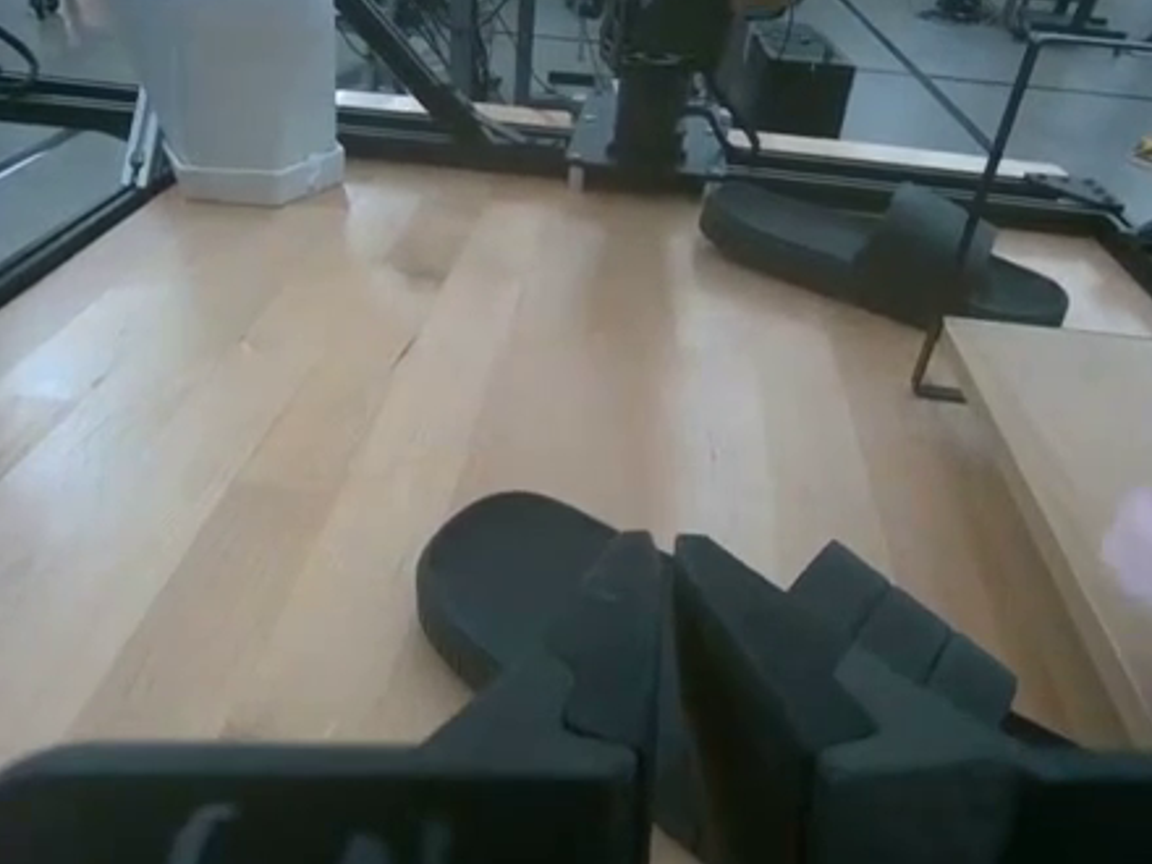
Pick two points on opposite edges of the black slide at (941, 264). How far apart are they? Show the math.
Physical size ≈ 23.7 cm
Endpoints: (718, 188), (1067, 308)
Apparent size = √((1067 − 718)² + (308 − 188)²) = 369 px
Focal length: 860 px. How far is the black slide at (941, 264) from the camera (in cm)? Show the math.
Depth = focal length × physical size ÷ apparent size = 860 × 23.7 ÷ 369 = 55.2 cm
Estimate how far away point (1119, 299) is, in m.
0.580
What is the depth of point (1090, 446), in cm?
35.7
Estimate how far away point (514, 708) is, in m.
0.064
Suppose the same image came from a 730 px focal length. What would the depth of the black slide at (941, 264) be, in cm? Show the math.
Depth = focal length × physical size ÷ apparent size = 730 × 23.7 ÷ 369 = 46.9 cm
